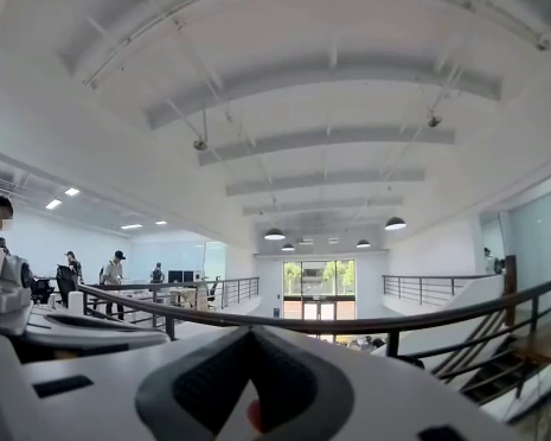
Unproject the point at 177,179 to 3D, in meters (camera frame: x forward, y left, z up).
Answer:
(3.183, 1.915, 0.841)

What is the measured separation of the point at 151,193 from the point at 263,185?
2905mm

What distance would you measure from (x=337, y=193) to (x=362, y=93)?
3220mm

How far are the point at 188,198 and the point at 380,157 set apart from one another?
439.0cm

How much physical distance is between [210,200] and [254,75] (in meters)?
3.02

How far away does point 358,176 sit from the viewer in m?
4.49

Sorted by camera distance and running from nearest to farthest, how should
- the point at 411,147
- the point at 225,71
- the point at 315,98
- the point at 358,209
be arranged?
the point at 225,71 → the point at 315,98 → the point at 411,147 → the point at 358,209

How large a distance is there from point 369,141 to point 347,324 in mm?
3453

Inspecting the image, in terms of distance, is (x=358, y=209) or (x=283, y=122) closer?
(x=283, y=122)

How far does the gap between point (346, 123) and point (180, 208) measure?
352.3 centimetres

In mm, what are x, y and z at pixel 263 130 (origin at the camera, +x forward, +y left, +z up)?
(3217, 196, 1692)

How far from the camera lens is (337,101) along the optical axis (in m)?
2.56

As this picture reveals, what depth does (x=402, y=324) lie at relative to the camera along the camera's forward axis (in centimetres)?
77.0

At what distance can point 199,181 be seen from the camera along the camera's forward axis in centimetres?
390.1

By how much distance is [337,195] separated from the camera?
17.590 ft

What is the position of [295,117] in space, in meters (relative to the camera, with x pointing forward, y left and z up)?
(2.941, -0.377, 1.787)

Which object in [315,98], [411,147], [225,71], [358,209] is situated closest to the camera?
[225,71]

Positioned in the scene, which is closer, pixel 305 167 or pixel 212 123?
pixel 212 123

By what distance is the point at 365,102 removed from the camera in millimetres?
2525

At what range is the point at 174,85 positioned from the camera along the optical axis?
6.611 ft

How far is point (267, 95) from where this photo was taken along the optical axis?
2442 mm

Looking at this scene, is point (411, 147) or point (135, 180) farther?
point (411, 147)

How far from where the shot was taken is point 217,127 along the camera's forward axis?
2.98 metres
